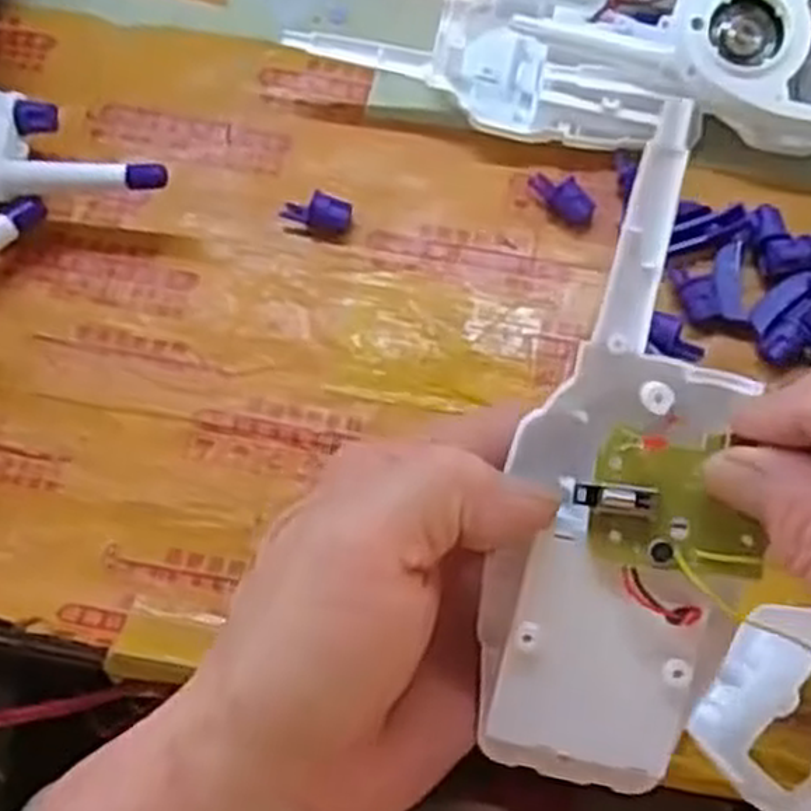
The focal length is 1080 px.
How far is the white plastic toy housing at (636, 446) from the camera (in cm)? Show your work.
Endpoints: (692, 107), (559, 780)
True size ≈ 16.5 cm
Size in pixels = √((692 − 559)² + (780 − 107)²) = 686 px
Depth = focal length × true size ÷ size in pixels = 1080 × 16.5 ÷ 686 = 26.0 cm
